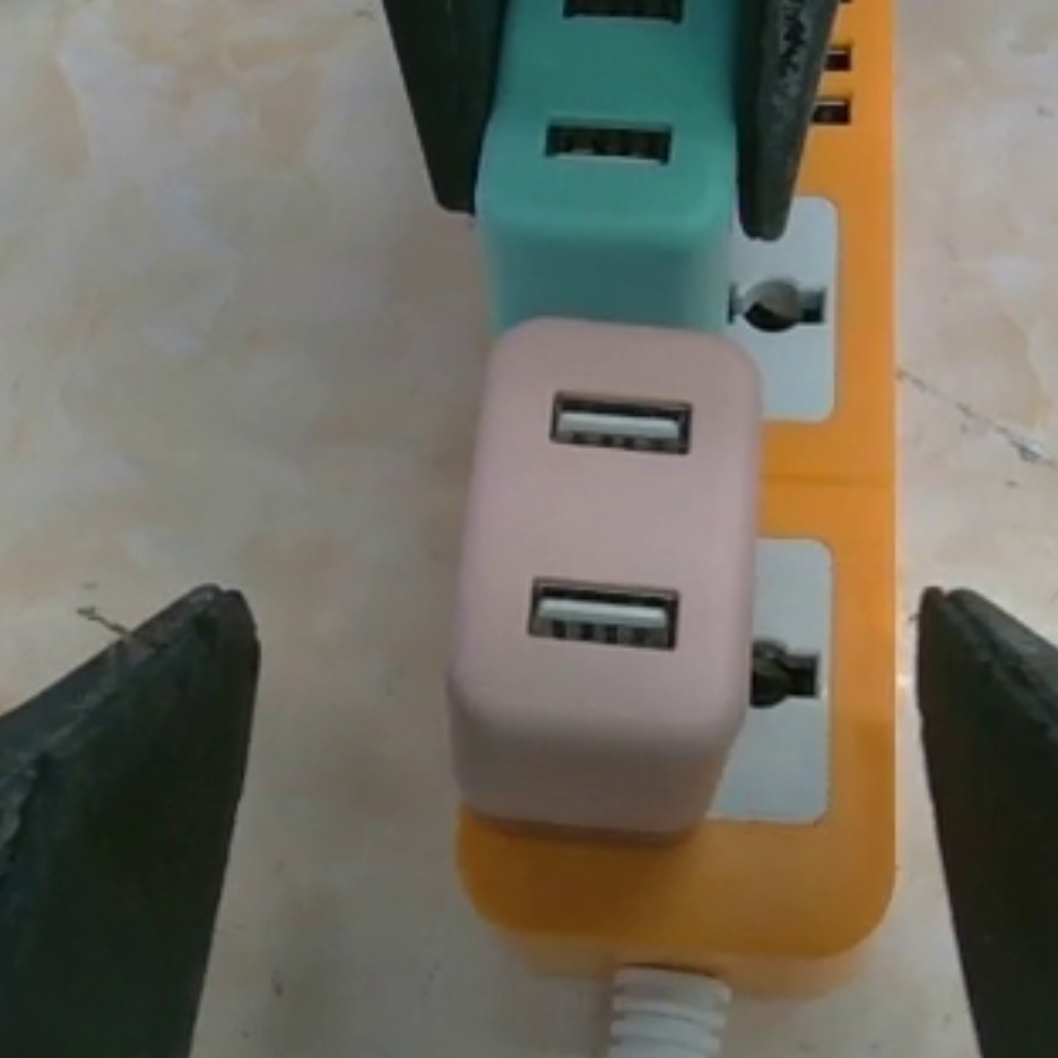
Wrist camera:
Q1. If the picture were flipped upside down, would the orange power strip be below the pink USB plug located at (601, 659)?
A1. no

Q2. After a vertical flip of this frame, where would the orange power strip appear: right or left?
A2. right

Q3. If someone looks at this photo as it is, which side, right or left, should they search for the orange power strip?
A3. right

